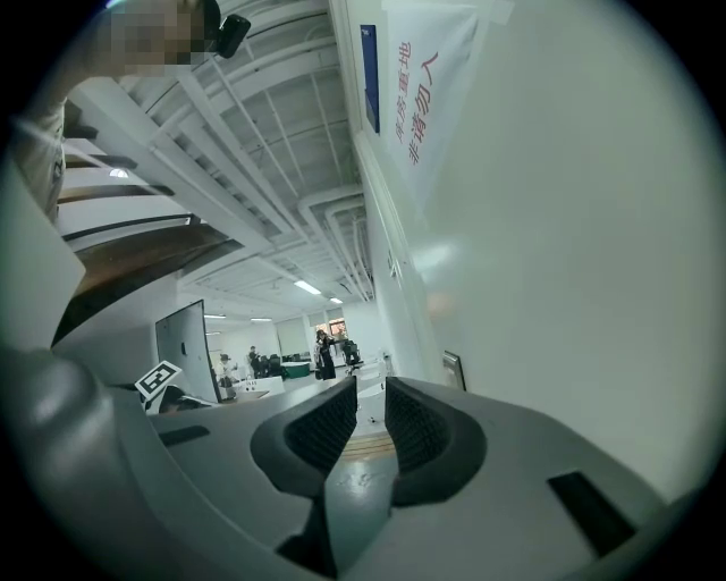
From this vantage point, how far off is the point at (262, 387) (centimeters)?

373.6 cm

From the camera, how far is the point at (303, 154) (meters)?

1.075 m

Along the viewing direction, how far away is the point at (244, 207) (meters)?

1.374 m

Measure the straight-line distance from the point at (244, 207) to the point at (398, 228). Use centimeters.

172.0 cm

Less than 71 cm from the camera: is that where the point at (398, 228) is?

yep

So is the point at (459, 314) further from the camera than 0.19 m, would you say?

yep

